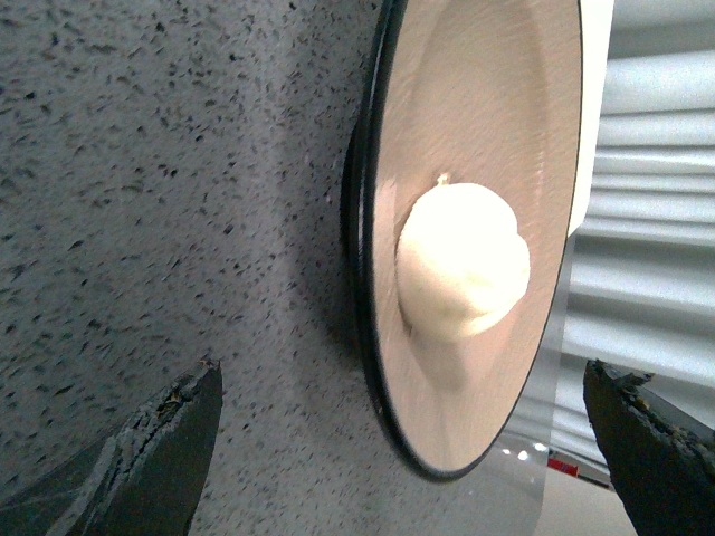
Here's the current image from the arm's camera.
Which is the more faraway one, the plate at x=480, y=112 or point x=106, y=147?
the plate at x=480, y=112
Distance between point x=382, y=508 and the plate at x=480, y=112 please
7.8 in
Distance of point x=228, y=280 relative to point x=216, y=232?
0.6 in
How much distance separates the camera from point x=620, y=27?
20.4 in
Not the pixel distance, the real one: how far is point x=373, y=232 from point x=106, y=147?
2.3 in
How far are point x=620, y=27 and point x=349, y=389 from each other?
22.4 in
